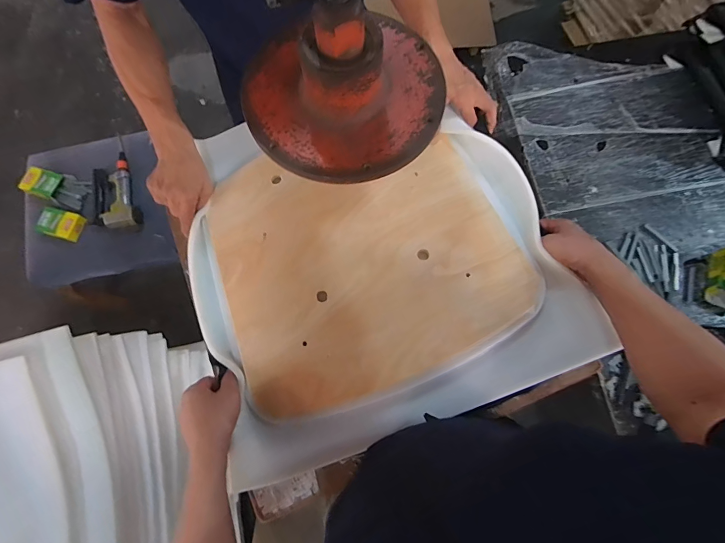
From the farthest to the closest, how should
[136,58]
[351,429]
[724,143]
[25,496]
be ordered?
[724,143]
[25,496]
[136,58]
[351,429]

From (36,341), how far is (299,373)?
554 millimetres

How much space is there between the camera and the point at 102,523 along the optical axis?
711mm

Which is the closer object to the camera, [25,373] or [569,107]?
[25,373]

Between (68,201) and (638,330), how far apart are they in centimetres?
140.5

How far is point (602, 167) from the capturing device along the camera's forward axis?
3.503 feet

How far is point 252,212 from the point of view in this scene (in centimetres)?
62.7

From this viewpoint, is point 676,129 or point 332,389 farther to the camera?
point 676,129

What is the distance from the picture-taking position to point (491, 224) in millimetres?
604

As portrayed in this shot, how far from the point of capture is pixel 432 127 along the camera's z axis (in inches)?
10.50

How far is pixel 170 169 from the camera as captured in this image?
58.4 centimetres

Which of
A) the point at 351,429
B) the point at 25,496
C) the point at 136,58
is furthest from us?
the point at 25,496

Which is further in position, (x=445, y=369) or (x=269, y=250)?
(x=269, y=250)

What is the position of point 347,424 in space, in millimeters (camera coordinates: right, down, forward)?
(-20, 212, 524)

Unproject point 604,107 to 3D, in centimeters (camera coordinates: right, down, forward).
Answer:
(71.7, -48.8, 112.1)

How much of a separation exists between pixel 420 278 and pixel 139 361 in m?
0.797

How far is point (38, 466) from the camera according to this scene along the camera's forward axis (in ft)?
2.237

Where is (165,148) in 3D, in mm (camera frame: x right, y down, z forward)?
(-304, -191, 584)

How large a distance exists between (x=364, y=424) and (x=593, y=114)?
1130mm

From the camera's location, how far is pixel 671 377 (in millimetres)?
430

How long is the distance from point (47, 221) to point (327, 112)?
117.7cm

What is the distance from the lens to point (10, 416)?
0.679 m

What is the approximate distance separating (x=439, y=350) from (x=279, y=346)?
0.234m
